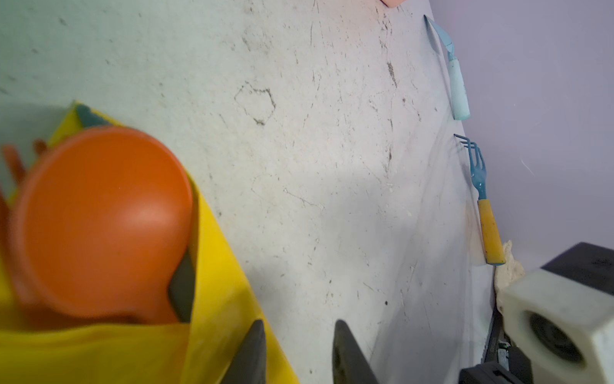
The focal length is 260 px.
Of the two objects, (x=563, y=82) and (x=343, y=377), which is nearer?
(x=343, y=377)

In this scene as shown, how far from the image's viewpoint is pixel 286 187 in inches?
5.17

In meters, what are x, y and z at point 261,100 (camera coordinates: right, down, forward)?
(-0.023, -0.043, 0.130)

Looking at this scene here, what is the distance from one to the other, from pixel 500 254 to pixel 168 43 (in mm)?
510

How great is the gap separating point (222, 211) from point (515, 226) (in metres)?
0.677

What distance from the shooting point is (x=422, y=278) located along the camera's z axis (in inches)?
9.19

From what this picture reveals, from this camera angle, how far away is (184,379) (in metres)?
0.073

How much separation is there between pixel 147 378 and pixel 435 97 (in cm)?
46.9

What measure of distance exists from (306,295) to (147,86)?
106mm

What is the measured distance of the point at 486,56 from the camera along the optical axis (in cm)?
56.1

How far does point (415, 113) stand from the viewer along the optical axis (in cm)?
31.8

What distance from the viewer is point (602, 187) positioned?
19.08 inches

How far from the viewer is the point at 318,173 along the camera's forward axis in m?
0.153

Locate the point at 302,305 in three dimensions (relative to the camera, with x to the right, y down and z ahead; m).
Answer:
(-0.002, 0.050, 0.124)

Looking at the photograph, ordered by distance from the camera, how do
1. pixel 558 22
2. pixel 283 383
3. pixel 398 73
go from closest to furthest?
pixel 283 383
pixel 398 73
pixel 558 22

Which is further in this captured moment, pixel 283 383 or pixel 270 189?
pixel 270 189

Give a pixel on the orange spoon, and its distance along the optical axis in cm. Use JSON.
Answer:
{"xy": [103, 217], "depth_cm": 6.2}

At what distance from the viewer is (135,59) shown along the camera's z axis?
89 millimetres
